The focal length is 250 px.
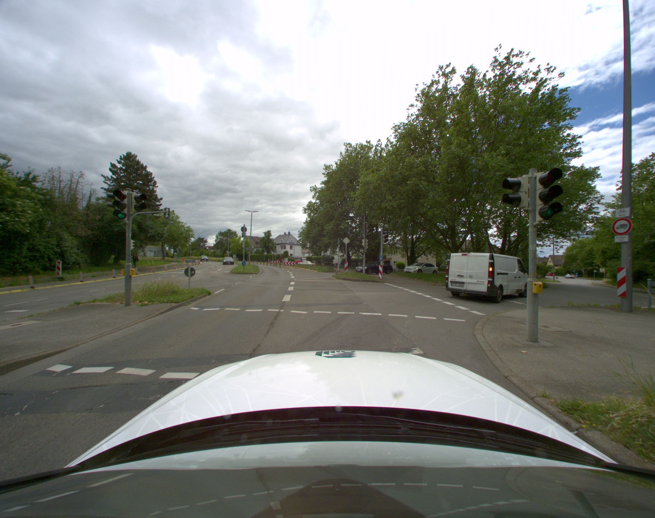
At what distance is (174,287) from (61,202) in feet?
65.8

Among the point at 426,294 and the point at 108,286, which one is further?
the point at 108,286

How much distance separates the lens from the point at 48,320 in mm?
6052

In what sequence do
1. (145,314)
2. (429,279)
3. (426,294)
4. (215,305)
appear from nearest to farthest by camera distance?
(145,314), (215,305), (426,294), (429,279)

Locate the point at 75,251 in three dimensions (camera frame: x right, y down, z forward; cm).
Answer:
(-2316, -54, 2216)

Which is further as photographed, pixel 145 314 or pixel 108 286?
pixel 108 286

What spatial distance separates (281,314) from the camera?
6.88 meters

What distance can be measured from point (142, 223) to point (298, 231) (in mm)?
25707

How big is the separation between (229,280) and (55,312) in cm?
1053

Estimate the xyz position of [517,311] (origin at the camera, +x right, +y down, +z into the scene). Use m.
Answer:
(5.83, 1.67, 7.68)

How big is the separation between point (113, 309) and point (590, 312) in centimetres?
1426

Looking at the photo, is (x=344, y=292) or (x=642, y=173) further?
(x=642, y=173)

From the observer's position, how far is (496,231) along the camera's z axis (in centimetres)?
3719

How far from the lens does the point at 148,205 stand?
109ft

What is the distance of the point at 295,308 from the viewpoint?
291 inches

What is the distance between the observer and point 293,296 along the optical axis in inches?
390

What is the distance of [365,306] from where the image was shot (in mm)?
7734

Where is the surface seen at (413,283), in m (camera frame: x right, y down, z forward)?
(5.22, 1.65, 15.75)

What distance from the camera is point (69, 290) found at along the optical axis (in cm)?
1207

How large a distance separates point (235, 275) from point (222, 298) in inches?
482

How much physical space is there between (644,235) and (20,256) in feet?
159

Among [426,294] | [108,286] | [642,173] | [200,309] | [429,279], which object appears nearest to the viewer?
[200,309]

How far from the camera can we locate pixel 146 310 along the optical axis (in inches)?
275
